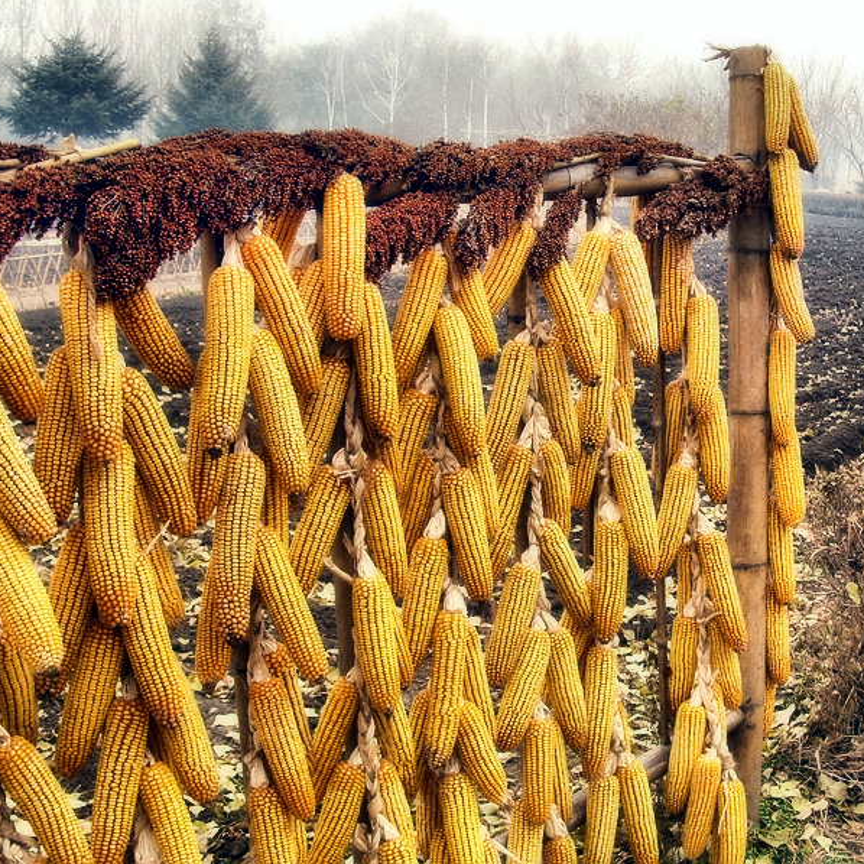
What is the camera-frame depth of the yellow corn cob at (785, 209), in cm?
395.7
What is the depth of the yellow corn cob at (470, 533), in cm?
292.6
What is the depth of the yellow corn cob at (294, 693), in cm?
265.2
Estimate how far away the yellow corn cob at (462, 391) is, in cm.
283.6
